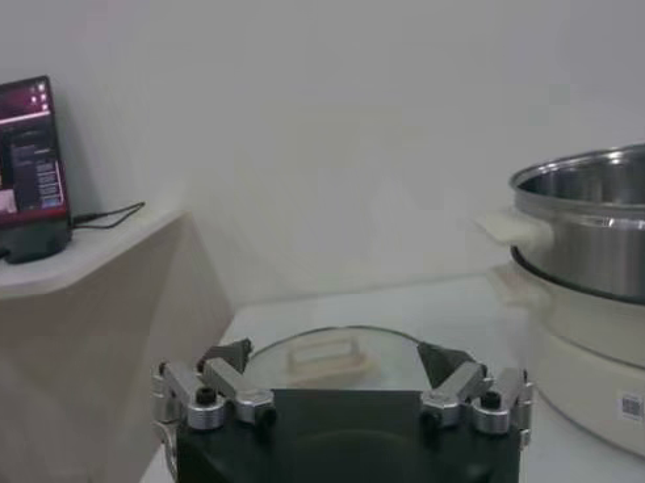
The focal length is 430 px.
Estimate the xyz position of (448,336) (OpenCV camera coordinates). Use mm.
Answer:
(173, 130, 593)

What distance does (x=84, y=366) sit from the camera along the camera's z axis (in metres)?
0.907

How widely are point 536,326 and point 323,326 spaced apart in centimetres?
33.9

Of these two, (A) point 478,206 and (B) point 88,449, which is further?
(B) point 88,449

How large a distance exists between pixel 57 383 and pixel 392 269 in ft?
2.512

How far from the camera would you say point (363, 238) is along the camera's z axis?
29.95 inches

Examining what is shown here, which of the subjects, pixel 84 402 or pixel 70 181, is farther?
pixel 84 402

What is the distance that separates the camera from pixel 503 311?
62.4 centimetres

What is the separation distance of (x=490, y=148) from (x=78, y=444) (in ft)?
3.514

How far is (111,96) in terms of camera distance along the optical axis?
28.74 inches

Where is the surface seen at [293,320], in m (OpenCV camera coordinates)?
(-0.048, 0.133, 0.723)

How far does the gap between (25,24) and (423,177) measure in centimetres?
70.8

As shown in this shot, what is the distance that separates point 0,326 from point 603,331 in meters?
1.064

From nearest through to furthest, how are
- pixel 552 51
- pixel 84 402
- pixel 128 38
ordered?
1. pixel 552 51
2. pixel 128 38
3. pixel 84 402

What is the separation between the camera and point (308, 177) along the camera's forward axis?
2.424ft

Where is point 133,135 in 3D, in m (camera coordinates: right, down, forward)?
(-0.329, -0.184, 0.747)

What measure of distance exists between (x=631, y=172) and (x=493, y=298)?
0.865ft

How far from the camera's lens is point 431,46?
660 millimetres

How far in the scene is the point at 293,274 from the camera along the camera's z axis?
79.5cm

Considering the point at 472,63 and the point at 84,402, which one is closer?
the point at 472,63

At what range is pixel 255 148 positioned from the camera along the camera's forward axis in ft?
2.406

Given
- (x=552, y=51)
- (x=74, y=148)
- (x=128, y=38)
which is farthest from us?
(x=74, y=148)

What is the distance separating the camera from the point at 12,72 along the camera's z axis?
73.5 cm
